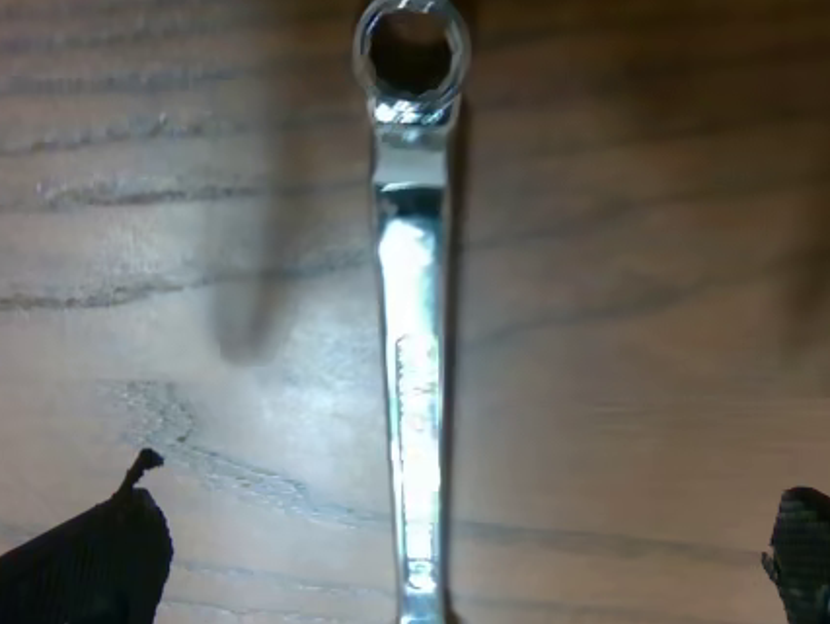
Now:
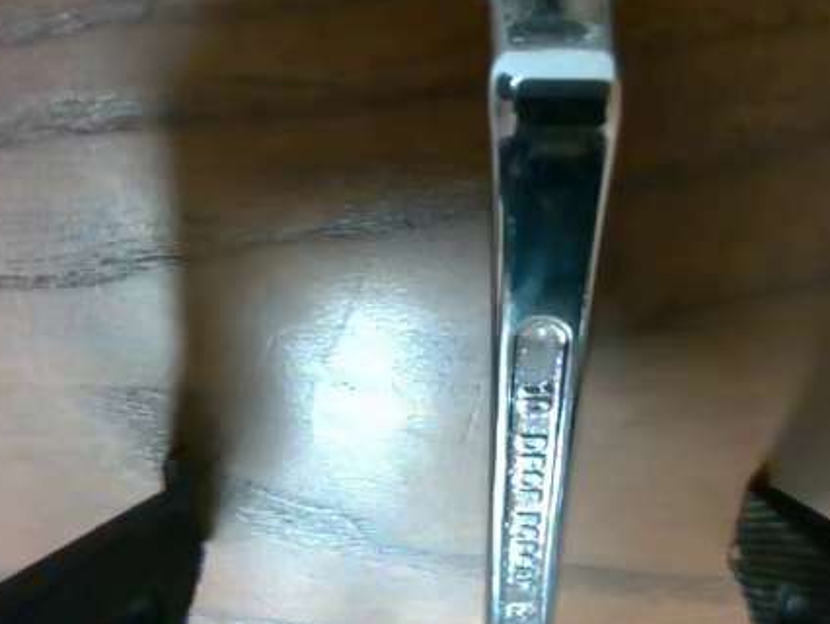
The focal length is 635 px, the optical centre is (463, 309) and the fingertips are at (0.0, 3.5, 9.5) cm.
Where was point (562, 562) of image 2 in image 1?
[455, 520]
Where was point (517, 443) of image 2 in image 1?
[405, 425]
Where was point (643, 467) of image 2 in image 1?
[507, 444]
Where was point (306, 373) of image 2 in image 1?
[260, 371]
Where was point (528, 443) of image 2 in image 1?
[414, 425]
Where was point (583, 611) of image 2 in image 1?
[477, 560]
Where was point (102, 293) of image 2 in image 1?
[114, 312]
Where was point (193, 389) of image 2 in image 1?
[176, 381]
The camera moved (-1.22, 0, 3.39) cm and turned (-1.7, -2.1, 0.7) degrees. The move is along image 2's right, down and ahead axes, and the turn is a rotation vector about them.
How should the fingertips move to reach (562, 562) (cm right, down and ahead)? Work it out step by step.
Match in image 1: (455, 520)
Lens distortion: small
With the camera's turn undone = (455, 520) rotated by (1.7, 2.1, -0.7) degrees = (481, 499)
Disparity in x = 481 - 562 = -81 px
Pixels from centre = 481 - 463 = 18 px
Depth = (focal length · move right - pixels from centre · move ahead) / disparity = (635 · (-1.22) - 18 · 3.39) / (-81) = (-774.7 - 61.02) / (-81) = -835.72 / (-81) = 10.3 cm
Right of the camera = (x - centre x) · depth / focal length = (562 - 463) · 10.3 / 635 = 1.6 cm
Down from the camera = (y - centre y) · depth / focal length = (562 - 309) · 10.3 / 635 = 4.1 cm
From the fingertips = (right, down, depth) - fingertips = (1.6, 4.1, 10.3) - (0.0, 3.5, 9.5) = (1.6, 0.6, 0.8) cm
Between the fingers? yes
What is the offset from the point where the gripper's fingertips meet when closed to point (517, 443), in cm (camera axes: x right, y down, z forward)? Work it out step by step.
Match in image 1: (405, 425)
Lens distortion: small
With the camera's turn undone = (405, 425) rotated by (1.7, 2.1, -0.7) degrees = (430, 406)
Disparity in x = 430 - 517 = -87 px
Pixels from centre = 430 - 463 = -33 px
Depth = (focal length · move right - pixels from centre · move ahead) / disparity = (635 · (-1.22) - (-33) · 3.39) / (-87) = (-774.7 - (-111.87)) / (-87) = -662.83 / (-87) = 7.6 cm
Right of the camera = (x - centre x) · depth / focal length = (517 - 463) · 7.6 / 635 = 0.6 cm
Down from the camera = (y - centre y) · depth / focal length = (443 - 309) · 7.6 / 635 = 1.6 cm
From the fingertips = (right, down, depth) - fingertips = (0.6, 1.6, 7.6) - (0.0, 3.5, 9.5) = (0.6, -1.9, -1.9) cm
Between the fingers? no
